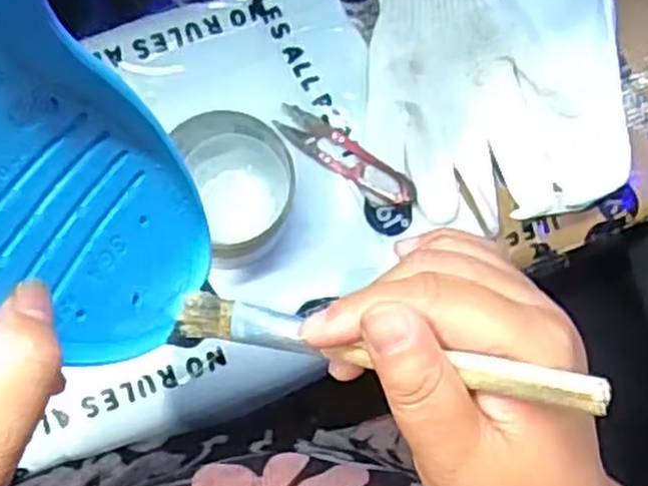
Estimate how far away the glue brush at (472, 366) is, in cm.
26.2
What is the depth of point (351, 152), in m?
0.508
